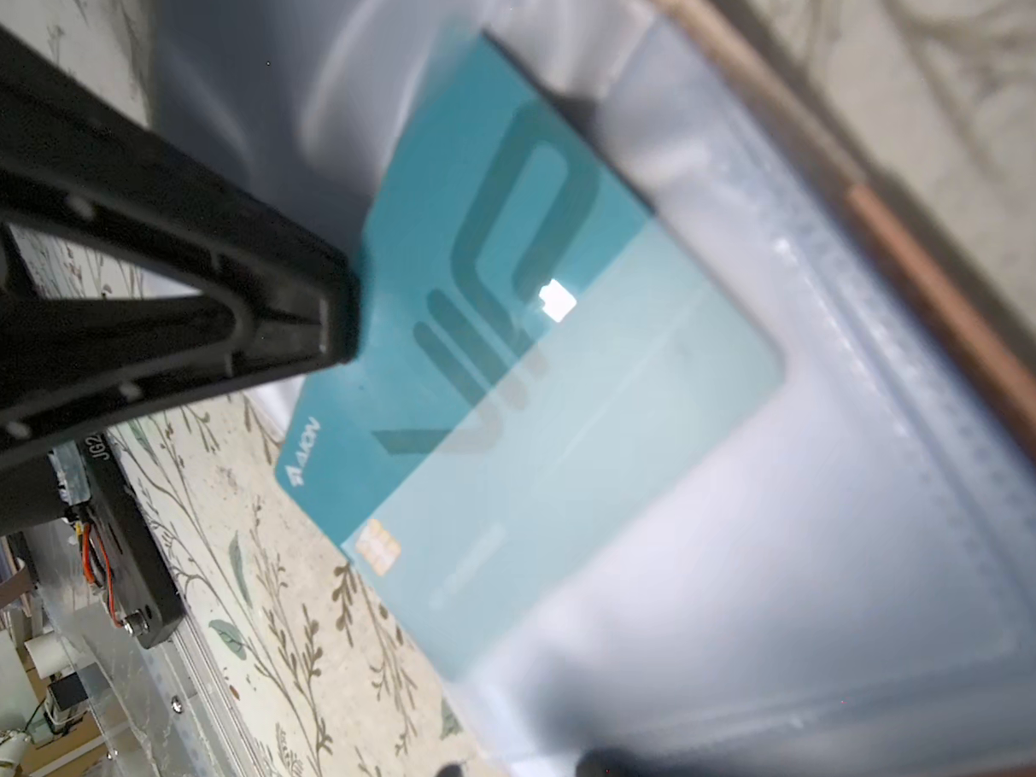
Q: In the real world, how wide is the teal credit card at pixel x=557, y=369? A rough figure will do.
A: About 2 in.
